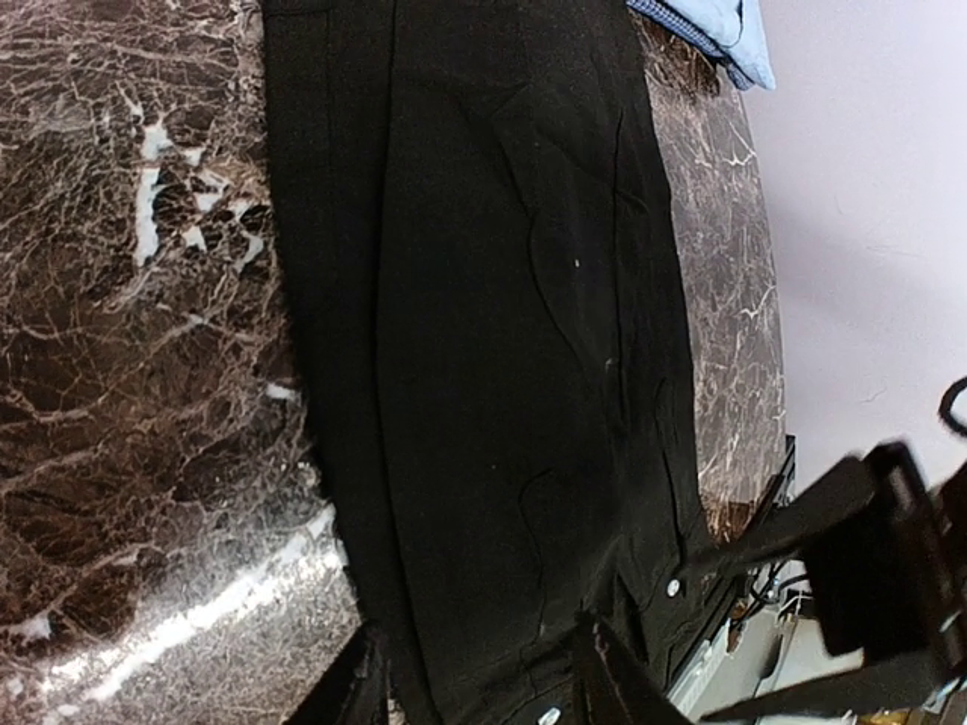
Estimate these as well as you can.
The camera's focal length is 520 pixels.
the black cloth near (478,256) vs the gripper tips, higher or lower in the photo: higher
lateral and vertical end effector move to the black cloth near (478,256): left: 0.0 cm / up: 4.7 cm
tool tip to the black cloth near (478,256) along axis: 12.5 cm
